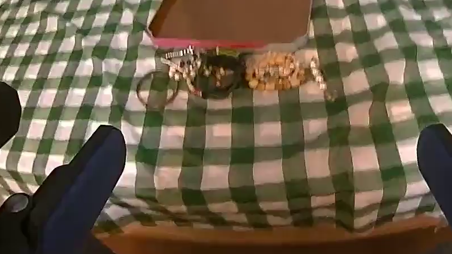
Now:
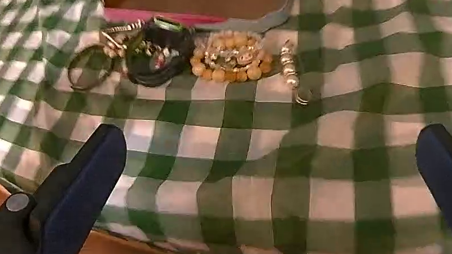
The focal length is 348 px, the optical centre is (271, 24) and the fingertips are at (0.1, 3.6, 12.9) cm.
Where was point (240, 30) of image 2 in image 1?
[277, 51]
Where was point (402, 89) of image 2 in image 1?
[395, 85]
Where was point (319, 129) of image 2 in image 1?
[349, 115]
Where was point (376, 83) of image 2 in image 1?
[378, 83]
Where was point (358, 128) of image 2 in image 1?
[371, 112]
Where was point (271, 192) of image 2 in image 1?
[327, 158]
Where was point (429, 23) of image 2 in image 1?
[407, 39]
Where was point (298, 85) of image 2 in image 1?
[327, 88]
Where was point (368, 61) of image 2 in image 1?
[371, 68]
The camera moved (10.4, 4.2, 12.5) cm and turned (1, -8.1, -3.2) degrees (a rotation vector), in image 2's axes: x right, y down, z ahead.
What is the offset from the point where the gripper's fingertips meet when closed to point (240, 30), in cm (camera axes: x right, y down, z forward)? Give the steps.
In image 1: (277, 51)
Lens distortion: small
Corrected for the turn = (277, 51) rotated by (-1, 8.1, 3.2) degrees = (325, 59)
Disparity in x = 325 - 240 = 85 px
Pixels from centre = 325 - 271 = 54 px
Depth = (focal length × move right - pixels from centre × move ahead) / disparity = (348 × 10.4 - 54 × 12.5) / 85 = (3619.2 - 675) / 85 = 2944.2 / 85 = 34.6 cm
Right of the camera = (x - centre x) × depth / focal length = (240 - 271) × 34.6 / 348 = -3.1 cm
Down from the camera = (y - centre y) × depth / focal length = (30 - 24) × 34.6 / 348 = 0.6 cm
From the fingertips = (right, down, depth) - fingertips = (-3.1, 0.6, 34.6) - (0.1, 3.6, 12.9) = (-3.2, -3.0, 21.7) cm
Between the fingers? no
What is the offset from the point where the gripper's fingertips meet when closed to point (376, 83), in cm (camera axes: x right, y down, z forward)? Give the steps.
In image 1: (378, 83)
Lens distortion: too large to triangulate
Depth by eye ≈ 27.1 cm
Right of the camera ≈ 8.5 cm
Down from the camera ≈ 4.8 cm
From the fingertips = (right, down, depth) - fingertips = (8.5, 4.8, 27.1) - (0.1, 3.6, 12.9) = (8.4, 1.2, 14.2) cm
Between the fingers? no
